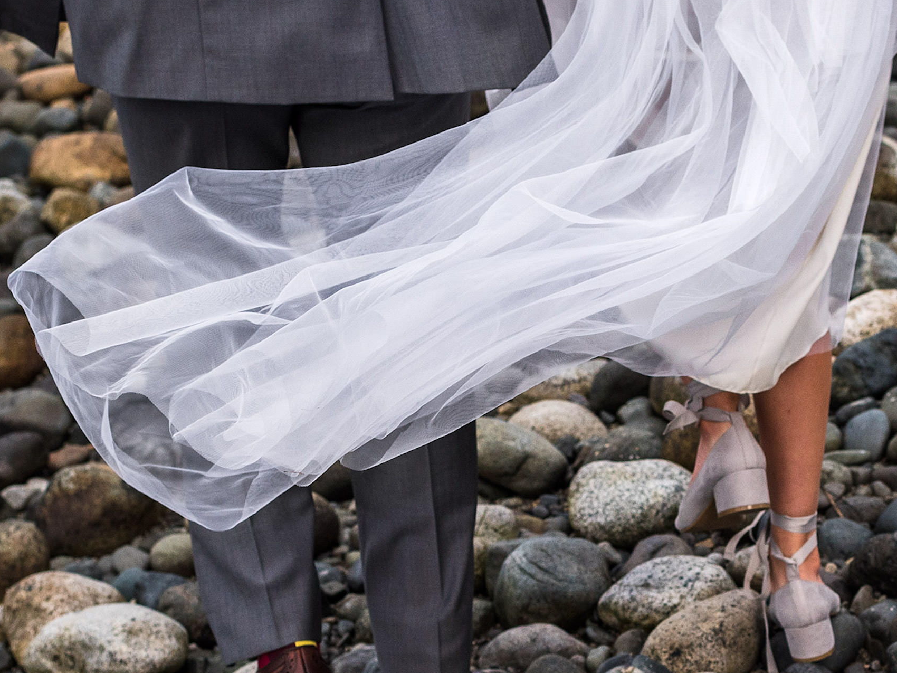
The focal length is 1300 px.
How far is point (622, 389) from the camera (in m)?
3.62
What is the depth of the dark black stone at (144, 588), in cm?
309.0
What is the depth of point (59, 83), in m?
6.47
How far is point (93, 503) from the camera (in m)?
3.36
